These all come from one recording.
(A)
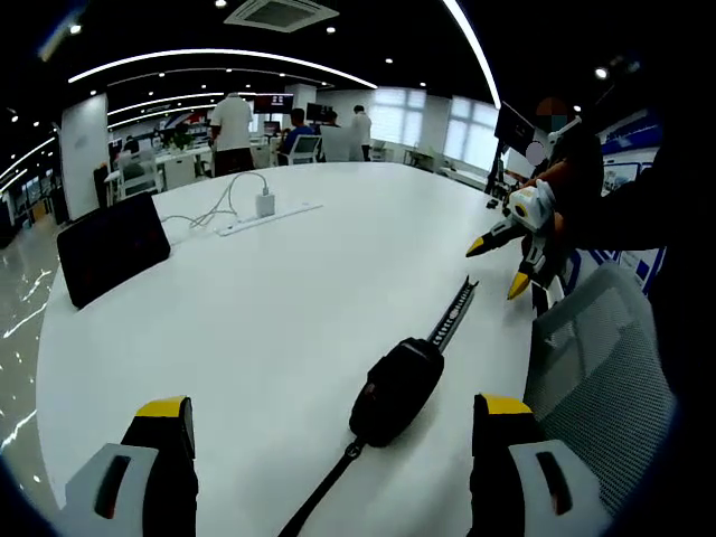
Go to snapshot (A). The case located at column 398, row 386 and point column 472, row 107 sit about 5945mm from each other.
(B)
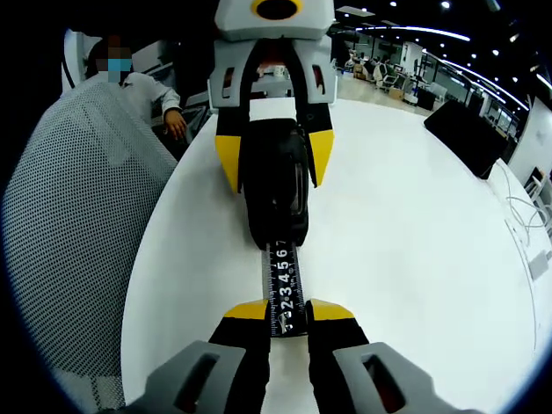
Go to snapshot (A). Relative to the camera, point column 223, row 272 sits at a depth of 334mm.
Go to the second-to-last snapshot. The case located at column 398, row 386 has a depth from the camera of 148mm.
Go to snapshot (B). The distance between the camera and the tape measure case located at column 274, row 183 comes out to 118mm.
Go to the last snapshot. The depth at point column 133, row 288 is 127mm.
